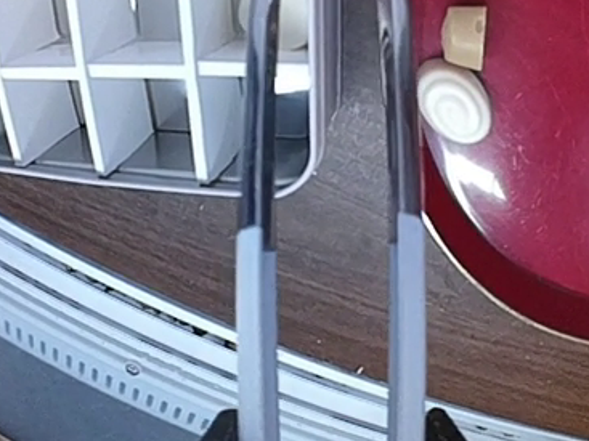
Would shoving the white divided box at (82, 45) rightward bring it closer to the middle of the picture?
yes
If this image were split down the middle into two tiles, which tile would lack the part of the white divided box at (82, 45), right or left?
right
